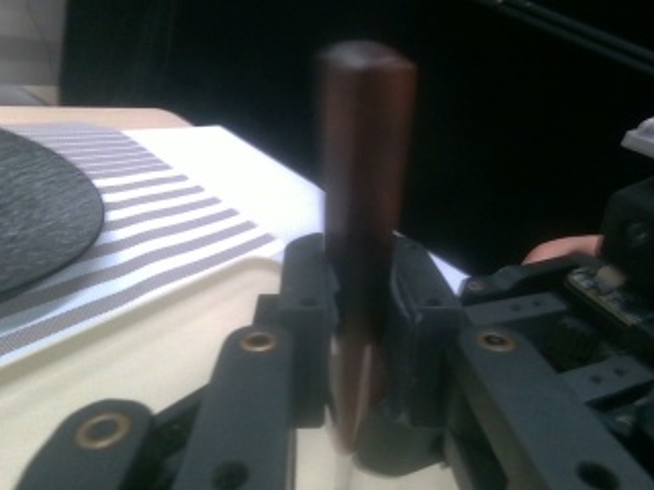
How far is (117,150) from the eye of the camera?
1.383ft

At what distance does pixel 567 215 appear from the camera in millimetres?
854

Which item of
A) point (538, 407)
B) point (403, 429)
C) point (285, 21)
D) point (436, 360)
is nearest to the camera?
point (538, 407)

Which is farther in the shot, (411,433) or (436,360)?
(411,433)

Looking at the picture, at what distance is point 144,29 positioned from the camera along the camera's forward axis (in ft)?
4.240

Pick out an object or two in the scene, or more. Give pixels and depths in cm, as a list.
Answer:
- dark brown wooden handle (362, 172): 7.8 cm

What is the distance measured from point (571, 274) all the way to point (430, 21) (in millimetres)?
856

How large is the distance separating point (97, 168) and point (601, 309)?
38.1cm

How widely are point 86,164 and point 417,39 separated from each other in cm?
73.9

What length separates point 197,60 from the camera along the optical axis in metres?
1.232

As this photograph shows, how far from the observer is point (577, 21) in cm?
78.9

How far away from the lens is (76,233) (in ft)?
0.877

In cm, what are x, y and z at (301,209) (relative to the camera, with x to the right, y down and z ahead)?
(-2.8, -3.9, 48.2)

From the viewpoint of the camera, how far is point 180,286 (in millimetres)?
277

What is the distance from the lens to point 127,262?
29.3cm

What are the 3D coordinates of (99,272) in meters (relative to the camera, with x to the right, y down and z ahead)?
(-0.145, 0.018, 0.273)

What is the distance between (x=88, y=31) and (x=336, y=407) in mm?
1509

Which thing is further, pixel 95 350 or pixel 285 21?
pixel 285 21
